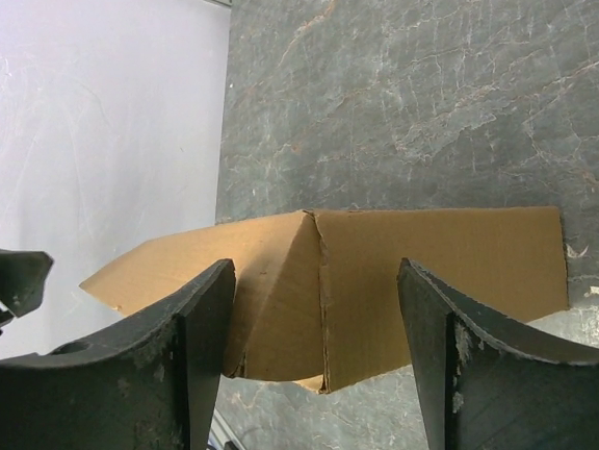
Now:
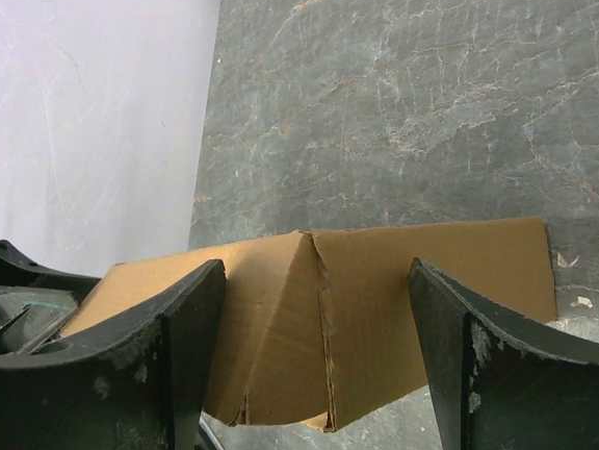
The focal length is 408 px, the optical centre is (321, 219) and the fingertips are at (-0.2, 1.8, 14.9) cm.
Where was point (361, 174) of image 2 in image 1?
[371, 183]
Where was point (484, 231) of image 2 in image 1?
[492, 218]
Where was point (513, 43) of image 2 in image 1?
[507, 44]
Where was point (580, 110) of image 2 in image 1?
[577, 103]
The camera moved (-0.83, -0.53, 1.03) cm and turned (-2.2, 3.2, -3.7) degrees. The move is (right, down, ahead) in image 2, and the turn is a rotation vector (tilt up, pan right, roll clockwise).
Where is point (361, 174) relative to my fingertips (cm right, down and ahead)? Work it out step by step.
Same point in image 1: (371, 183)
Lens distortion: small
Corrected for the turn = (371, 183) rotated by (2.2, -3.2, 3.7) degrees = (351, 170)
Disparity in x = 351 − 361 = -10 px
Pixels from centre = 351 − 321 = 30 px
Depth = (focal length × move right − pixels from centre × move ahead) ÷ disparity = (408 × (-0.83) − 30 × 1.03) ÷ (-10) = (-338.64 − 30.9) ÷ (-10) = -369.54 ÷ (-10) = 37.0 cm
Right of the camera = (x − centre x) × depth ÷ focal length = (361 − 321) × 37.0 ÷ 408 = 3.6 cm
Down from the camera = (y − centre y) × depth ÷ focal length = (174 − 219) × 37.0 ÷ 408 = -4.1 cm
From the fingertips = (right, down, depth) − fingertips = (3.6, -4.1, 37.0) − (-0.2, 1.8, 14.9) = (3.8, -5.9, 22.1) cm
Would closing now pinch that exact spot? no
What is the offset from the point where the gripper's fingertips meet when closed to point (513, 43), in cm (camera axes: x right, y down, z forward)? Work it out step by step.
Same point in image 1: (507, 44)
Lens distortion: small
Corrected for the turn = (507, 44) rotated by (2.2, -3.2, 3.7) degrees = (494, 41)
Disparity in x = 494 − 513 = -19 px
Pixels from centre = 494 − 321 = 173 px
Depth = (focal length × move right − pixels from centre × move ahead) ÷ disparity = (408 × (-0.83) − 173 × 1.03) ÷ (-19) = (-338.64 − 178.19) ÷ (-19) = -516.83 ÷ (-19) = 27.2 cm
Right of the camera ≈ 12.9 cm
Down from the camera ≈ -11.9 cm
From the fingertips = (right, down, depth) − fingertips = (12.9, -11.9, 27.2) − (-0.2, 1.8, 14.9) = (13.1, -13.7, 12.3) cm
Would closing now pinch that exact spot? no
